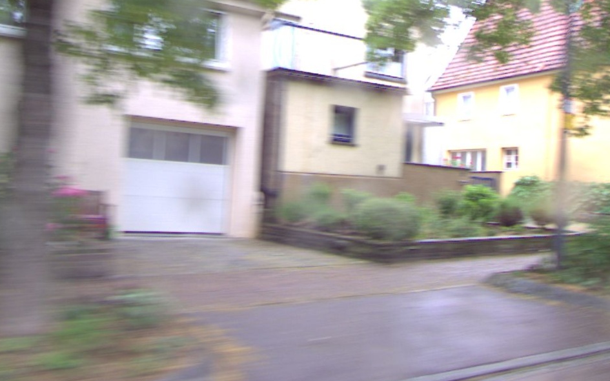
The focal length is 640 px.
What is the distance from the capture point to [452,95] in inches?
1197

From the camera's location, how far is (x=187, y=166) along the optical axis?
1327 centimetres

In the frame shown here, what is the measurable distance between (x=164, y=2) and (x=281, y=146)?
924cm

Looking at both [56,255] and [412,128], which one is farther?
[412,128]

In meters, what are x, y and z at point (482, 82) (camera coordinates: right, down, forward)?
(7.85, -4.63, 28.80)

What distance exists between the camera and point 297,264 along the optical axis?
31.3 ft

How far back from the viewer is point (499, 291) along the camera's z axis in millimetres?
8093

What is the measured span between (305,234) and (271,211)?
80.2 inches

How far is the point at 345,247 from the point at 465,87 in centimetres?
2035

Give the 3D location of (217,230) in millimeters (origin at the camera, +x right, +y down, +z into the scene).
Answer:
(-1910, 827, 13717)

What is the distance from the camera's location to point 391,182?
15873 millimetres

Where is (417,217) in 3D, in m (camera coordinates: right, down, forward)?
(2.01, 0.47, 11.61)

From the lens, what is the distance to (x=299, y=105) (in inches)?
568

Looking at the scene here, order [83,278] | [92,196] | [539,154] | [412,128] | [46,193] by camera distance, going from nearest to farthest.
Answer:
[46,193], [83,278], [92,196], [412,128], [539,154]

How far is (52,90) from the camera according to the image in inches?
186

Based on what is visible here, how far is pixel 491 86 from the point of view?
2833cm

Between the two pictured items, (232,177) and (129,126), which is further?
(232,177)

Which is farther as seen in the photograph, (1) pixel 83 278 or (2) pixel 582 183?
(2) pixel 582 183

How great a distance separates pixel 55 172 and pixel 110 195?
7529 millimetres

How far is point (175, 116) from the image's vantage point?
1284cm

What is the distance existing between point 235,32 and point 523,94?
56.1ft

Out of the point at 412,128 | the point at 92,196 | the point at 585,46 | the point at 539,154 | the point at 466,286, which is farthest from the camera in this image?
the point at 539,154

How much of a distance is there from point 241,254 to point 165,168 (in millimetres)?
3660
